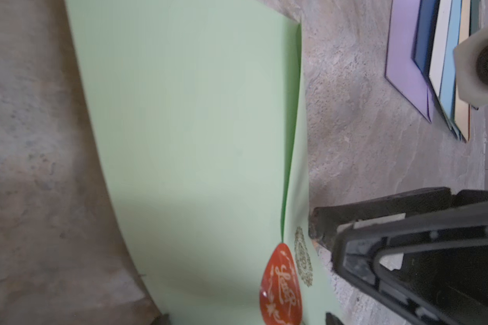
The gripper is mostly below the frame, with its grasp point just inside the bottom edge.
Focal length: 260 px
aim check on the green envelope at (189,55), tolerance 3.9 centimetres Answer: no
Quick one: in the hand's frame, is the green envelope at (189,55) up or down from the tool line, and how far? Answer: 8.2 centimetres up
